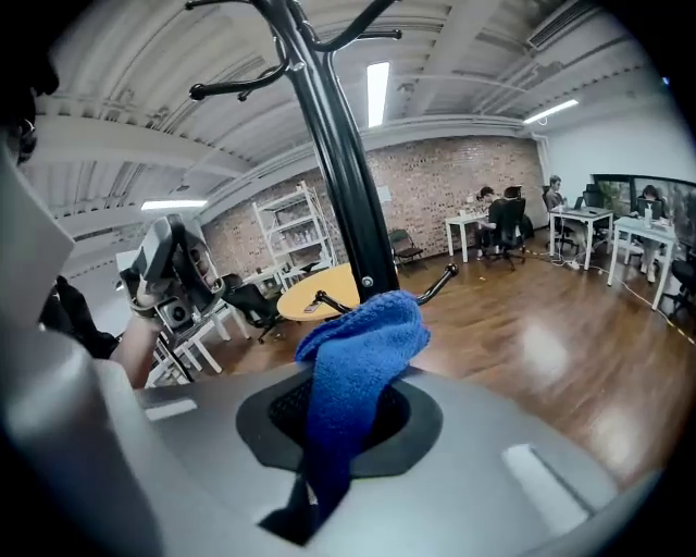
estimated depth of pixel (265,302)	1.98 meters.
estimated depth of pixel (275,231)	2.72 meters.
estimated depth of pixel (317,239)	2.72 meters.
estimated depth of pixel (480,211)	2.82 meters.
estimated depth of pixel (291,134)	2.35 meters.
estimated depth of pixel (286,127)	2.10 meters.
